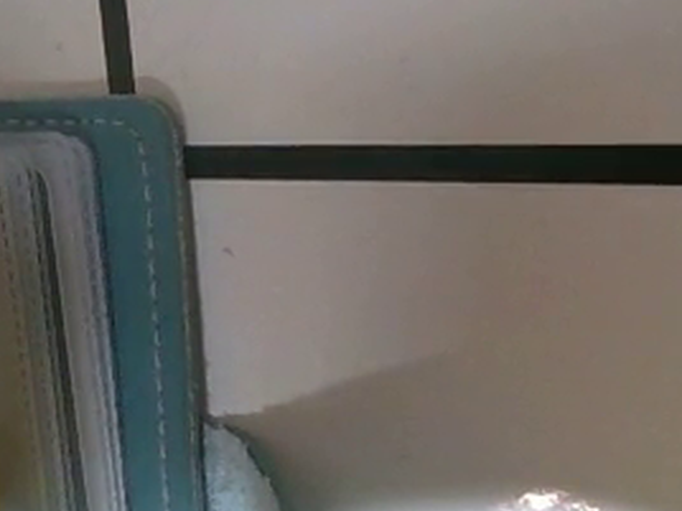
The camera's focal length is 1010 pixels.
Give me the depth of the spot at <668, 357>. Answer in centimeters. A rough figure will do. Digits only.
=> 10
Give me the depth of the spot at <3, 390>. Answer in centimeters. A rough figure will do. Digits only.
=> 13
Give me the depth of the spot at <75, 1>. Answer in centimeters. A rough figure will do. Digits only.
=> 12
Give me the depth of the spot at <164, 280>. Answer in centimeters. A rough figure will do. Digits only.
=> 12
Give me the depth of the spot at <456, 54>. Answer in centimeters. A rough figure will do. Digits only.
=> 10
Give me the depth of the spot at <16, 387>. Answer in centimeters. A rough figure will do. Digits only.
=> 13
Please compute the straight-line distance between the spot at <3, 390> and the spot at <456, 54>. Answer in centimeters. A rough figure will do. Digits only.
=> 8
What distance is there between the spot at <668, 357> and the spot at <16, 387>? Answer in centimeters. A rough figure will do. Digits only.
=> 8
